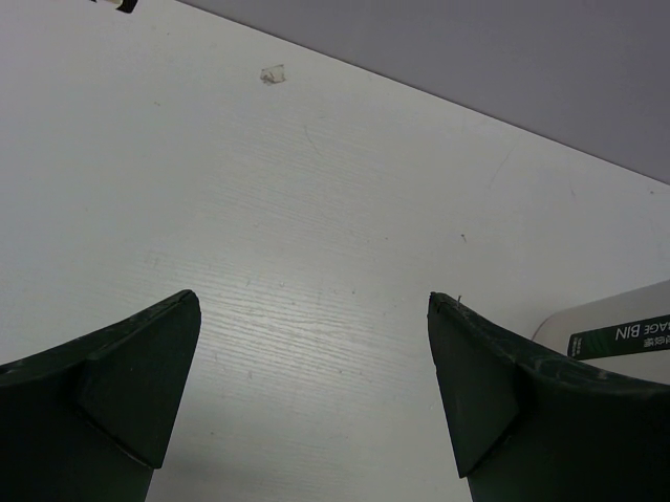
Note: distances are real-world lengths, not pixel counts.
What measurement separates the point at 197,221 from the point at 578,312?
37.0cm

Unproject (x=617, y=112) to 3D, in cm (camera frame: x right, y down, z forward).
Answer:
(31.6, -15.5, 46.4)

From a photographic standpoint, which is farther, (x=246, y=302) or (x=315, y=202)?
(x=315, y=202)

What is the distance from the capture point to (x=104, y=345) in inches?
3.56

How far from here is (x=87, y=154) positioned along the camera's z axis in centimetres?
36.1

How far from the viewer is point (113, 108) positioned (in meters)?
0.380

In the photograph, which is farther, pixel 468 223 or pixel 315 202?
pixel 468 223

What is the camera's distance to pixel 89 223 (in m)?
0.343

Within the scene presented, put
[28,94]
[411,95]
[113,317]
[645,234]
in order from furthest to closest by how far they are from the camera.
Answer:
[645,234] → [411,95] → [28,94] → [113,317]

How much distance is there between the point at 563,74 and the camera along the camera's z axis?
43.3cm

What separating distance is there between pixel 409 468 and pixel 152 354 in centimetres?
31.5

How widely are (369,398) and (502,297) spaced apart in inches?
7.12

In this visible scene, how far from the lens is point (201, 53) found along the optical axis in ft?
1.387

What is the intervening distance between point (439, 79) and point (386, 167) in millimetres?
125

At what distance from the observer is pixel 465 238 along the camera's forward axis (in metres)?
0.442

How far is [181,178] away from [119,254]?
88 millimetres

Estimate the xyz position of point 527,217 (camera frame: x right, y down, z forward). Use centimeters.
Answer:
(22.1, -3.8, 47.4)

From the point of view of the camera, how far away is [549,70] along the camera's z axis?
43.2cm

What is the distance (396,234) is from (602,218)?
27.8cm

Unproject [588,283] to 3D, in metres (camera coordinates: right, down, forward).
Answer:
(0.288, 0.037, 0.469)

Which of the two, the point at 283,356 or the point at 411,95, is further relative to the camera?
the point at 411,95

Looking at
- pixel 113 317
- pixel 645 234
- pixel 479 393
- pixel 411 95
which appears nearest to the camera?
pixel 479 393

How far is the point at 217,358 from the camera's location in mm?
339
